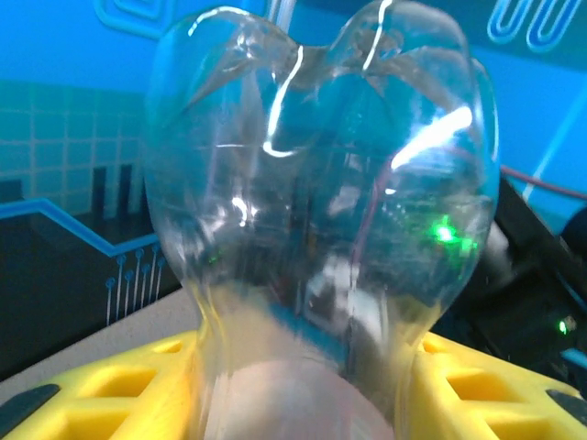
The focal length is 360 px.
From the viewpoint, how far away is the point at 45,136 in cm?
41.5

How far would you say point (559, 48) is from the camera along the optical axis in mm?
447

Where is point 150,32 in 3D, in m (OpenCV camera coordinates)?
(-0.192, -0.252, 0.476)

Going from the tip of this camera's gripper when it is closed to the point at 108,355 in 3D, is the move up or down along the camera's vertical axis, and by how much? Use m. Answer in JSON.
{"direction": "down", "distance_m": 0.184}

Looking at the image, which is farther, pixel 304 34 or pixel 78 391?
pixel 304 34

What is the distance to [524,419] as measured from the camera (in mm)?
56

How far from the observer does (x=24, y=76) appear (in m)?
0.374

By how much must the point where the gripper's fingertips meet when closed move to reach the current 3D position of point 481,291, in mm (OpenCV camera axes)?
(109, 8, 115)

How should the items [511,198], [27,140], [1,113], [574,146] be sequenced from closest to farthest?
1. [511,198]
2. [1,113]
3. [27,140]
4. [574,146]

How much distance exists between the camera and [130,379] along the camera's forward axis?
0.071 meters

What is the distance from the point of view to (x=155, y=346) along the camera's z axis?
0.259 ft

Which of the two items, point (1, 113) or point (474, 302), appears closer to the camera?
point (474, 302)

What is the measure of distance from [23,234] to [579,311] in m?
0.552

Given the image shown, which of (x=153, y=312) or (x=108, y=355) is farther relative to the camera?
(x=153, y=312)

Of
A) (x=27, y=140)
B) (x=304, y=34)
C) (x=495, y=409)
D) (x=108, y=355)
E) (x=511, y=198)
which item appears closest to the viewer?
(x=495, y=409)

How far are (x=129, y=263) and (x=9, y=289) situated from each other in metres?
0.185

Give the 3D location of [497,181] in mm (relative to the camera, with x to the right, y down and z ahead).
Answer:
(114, -21, 197)

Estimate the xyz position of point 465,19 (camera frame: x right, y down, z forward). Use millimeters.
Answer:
(239, -278, 490)

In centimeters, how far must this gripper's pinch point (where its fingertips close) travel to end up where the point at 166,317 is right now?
65.5

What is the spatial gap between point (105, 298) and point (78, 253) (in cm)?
11.8

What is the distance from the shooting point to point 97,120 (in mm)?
462

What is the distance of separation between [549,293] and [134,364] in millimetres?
217

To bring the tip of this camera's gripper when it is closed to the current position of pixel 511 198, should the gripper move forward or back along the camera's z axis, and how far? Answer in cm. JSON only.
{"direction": "forward", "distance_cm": 10.3}

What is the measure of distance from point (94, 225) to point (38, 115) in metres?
0.177

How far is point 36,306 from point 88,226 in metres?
0.129

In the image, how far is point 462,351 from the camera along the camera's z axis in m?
0.077

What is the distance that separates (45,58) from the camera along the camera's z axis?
38.3cm
